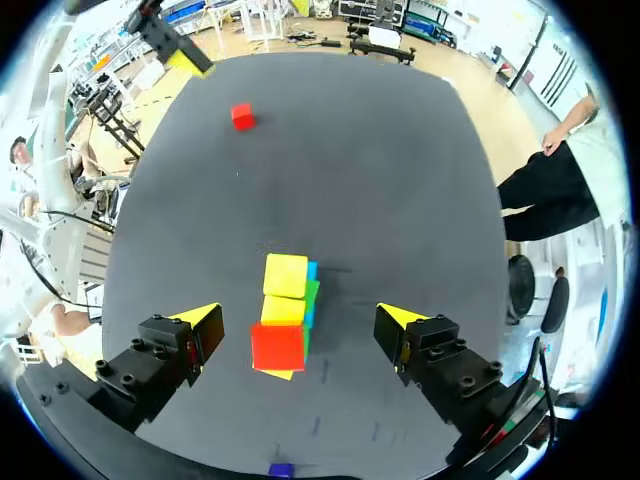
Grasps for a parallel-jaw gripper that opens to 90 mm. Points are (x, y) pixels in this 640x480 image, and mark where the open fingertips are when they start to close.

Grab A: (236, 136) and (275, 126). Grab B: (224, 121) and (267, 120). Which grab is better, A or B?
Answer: B

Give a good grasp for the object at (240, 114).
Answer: [[229, 124], [260, 116]]

